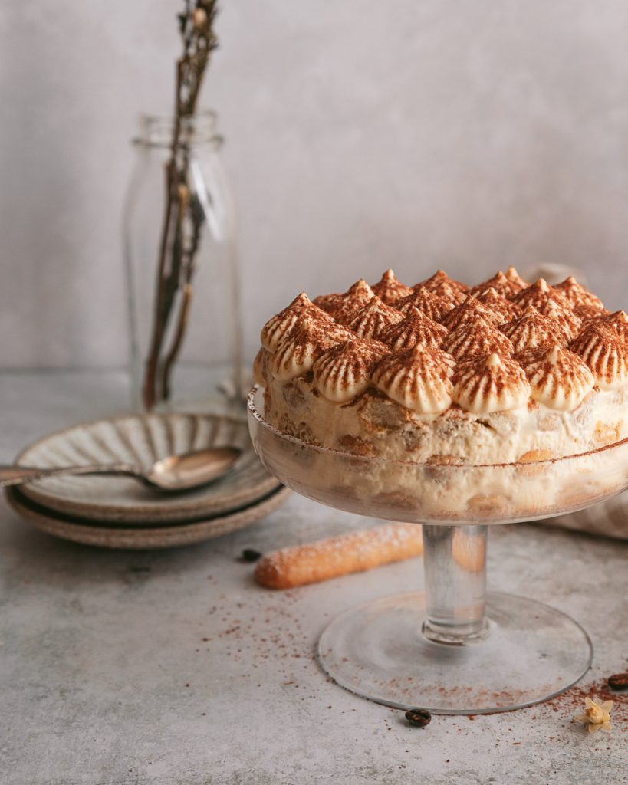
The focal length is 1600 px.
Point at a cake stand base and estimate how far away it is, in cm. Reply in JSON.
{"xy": [455, 671], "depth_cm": 75.4}
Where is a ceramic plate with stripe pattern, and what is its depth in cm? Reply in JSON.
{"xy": [143, 532], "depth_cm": 82.6}
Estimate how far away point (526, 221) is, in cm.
114.9
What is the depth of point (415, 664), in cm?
76.1
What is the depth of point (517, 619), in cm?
79.6
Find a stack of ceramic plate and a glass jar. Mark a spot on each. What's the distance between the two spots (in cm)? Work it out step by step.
Stack of ceramic plate: pixel (129, 497), depth ≈ 89.2 cm
Glass jar: pixel (182, 269), depth ≈ 105.9 cm
Difference across the image ≈ 14.1 cm
Depth difference = 105.9 - 89.2 = 16.7 cm
Total distance = √(difference across the image² + depth difference²) = √(14.1² + 16.7²) = 21.9 cm
